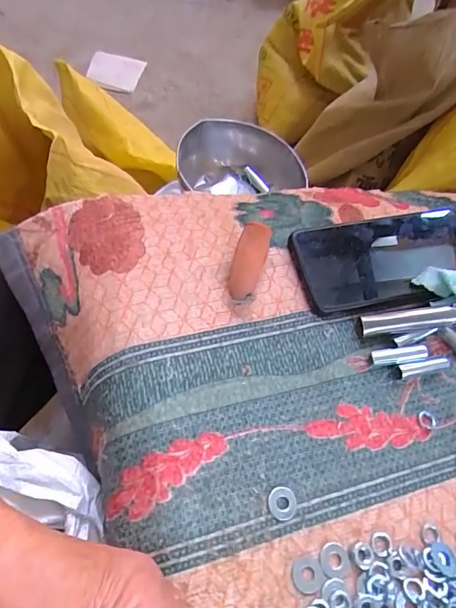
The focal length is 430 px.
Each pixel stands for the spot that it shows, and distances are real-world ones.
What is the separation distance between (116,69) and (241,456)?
41.62 inches

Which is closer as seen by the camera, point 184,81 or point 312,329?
point 312,329

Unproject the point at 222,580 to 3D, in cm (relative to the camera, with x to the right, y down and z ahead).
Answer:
(-0.3, 15.7, 24.2)

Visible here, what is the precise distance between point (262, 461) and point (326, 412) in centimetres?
5.8

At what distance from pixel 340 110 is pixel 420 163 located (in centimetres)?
17.6

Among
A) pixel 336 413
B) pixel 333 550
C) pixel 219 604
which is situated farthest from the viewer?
pixel 336 413

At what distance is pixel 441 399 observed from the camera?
0.322 m

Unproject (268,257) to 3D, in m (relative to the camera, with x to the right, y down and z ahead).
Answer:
(0.033, -0.038, 0.347)

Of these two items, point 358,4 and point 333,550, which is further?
point 358,4

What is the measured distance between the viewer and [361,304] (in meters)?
0.336

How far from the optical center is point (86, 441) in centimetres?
32.8

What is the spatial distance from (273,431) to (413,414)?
10.6 cm

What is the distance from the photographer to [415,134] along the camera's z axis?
0.725 meters

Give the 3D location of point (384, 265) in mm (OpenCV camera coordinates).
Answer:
(127, -31, 348)

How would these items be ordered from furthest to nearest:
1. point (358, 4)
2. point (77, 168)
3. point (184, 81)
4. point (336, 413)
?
point (184, 81) > point (358, 4) > point (77, 168) > point (336, 413)

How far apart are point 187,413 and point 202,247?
0.133m

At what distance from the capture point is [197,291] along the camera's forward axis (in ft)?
1.075

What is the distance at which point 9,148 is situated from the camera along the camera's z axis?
2.131 ft

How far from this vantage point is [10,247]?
1.188ft

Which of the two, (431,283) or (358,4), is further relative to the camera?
(358,4)

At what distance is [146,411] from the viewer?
0.924ft

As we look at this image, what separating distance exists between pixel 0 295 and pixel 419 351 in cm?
34.4

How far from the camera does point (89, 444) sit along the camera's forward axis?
324 millimetres
